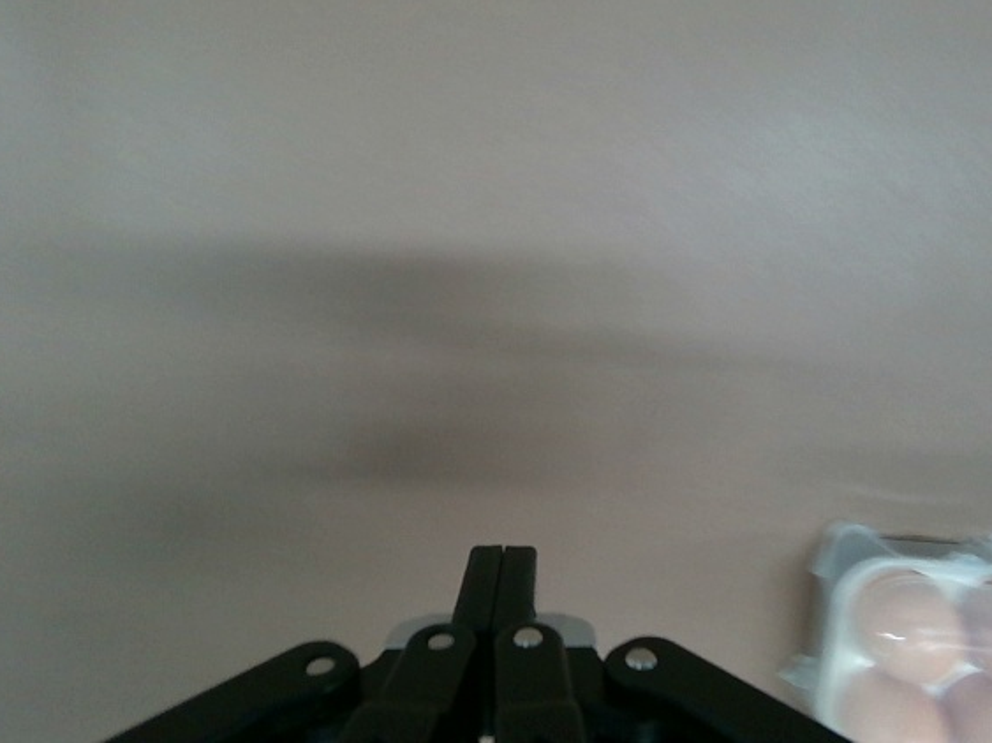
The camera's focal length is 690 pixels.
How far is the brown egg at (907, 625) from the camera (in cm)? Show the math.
True size ≈ 5.5 cm
Edges: (866, 584), (952, 670)
Size in the image = √((952 − 866)² + (670 − 584)²) = 122 px
Depth = focal length × true size / size in the image = 690 × 5.5 / 122 = 31.1 cm
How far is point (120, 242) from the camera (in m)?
0.313
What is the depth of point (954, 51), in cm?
29.3
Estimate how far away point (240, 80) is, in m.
0.300
